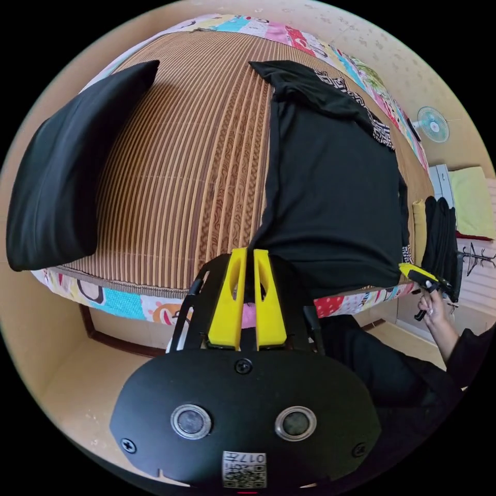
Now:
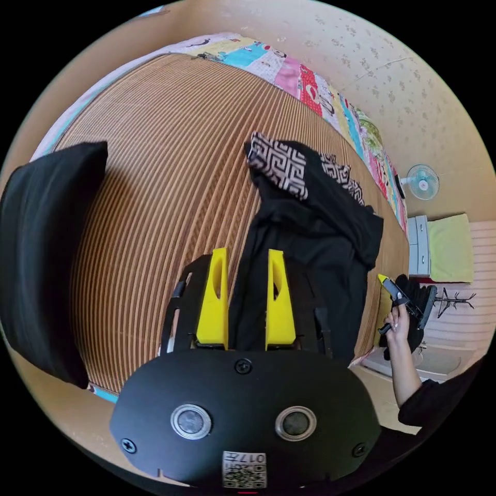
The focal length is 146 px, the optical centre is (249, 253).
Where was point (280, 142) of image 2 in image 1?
[282, 67]
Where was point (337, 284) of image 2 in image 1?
[367, 164]
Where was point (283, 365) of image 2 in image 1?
on the gripper
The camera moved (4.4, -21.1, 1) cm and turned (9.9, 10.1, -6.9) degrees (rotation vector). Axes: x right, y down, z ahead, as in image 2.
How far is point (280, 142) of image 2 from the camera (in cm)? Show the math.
Match in image 1: (282, 67)
Lens distortion: too large to triangulate
Estimated depth ≈ 26.0 cm
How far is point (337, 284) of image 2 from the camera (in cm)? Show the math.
Match in image 1: (367, 164)
Lens distortion: too large to triangulate
Estimated depth ≈ 31.5 cm
